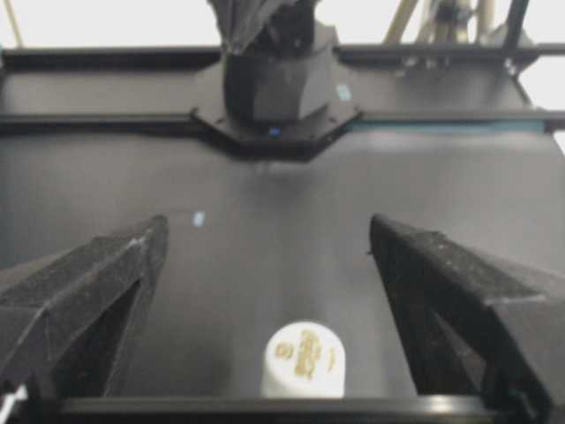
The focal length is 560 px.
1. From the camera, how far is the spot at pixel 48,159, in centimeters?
Roughly 54.2 centimeters from the viewpoint.
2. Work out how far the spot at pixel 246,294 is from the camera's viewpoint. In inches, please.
That's 16.0 inches.
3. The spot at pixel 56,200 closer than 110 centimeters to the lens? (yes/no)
yes
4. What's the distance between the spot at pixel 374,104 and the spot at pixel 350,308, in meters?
Close to 0.287 meters.
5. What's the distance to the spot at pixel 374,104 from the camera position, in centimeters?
Roughly 61.0 centimeters from the viewpoint.
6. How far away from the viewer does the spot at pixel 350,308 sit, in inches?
It's 15.6 inches away.
